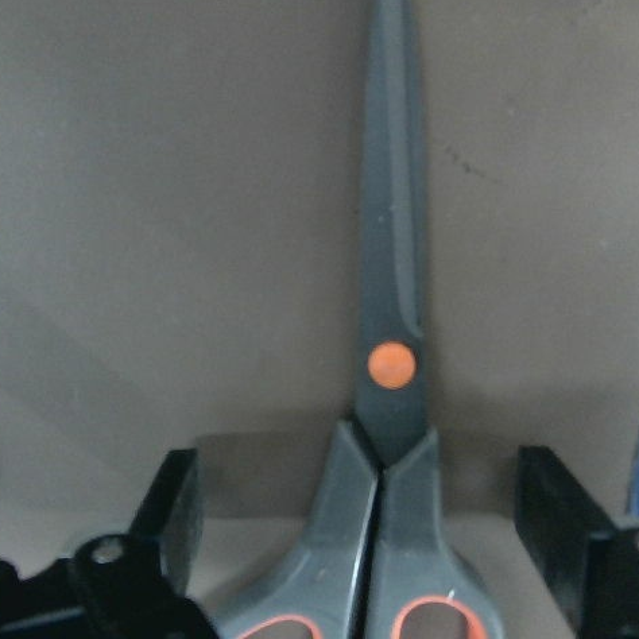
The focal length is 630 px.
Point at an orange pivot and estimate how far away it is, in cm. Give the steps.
Pixel: (391, 363)
Edges: (368, 365), (415, 365)
Size in the image = 415 - 368 = 47 px
True size ≈ 1.0 cm
Distance = focal length × true size / size in the image = 630 × 1.0 / 47 = 13.4 cm
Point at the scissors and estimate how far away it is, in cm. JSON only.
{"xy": [371, 558], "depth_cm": 14.4}
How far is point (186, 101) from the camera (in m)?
0.129
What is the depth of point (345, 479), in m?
0.140
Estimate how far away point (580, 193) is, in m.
0.132
